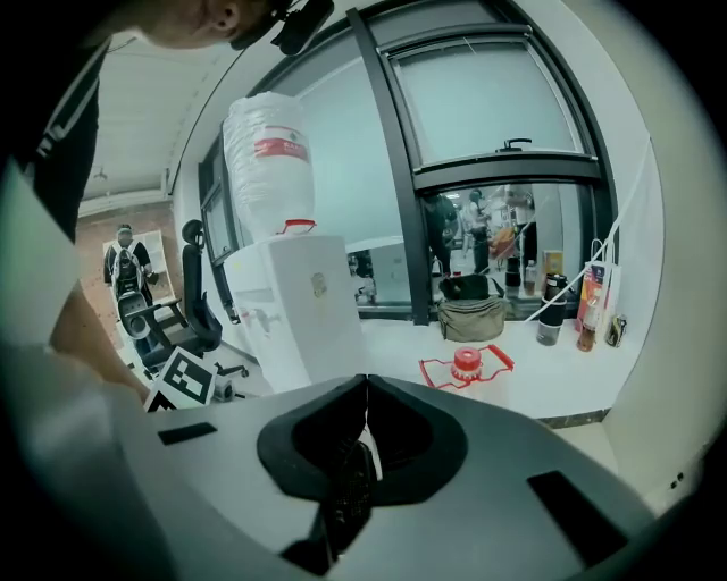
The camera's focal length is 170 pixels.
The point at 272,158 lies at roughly 0.35 metres from the camera.
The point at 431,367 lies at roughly 0.40 metres from the camera.
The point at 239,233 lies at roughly 1.44 metres from the camera.
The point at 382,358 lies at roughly 0.65 metres from the camera.
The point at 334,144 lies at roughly 0.79 metres from the camera.
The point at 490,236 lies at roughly 0.76 metres from the camera.
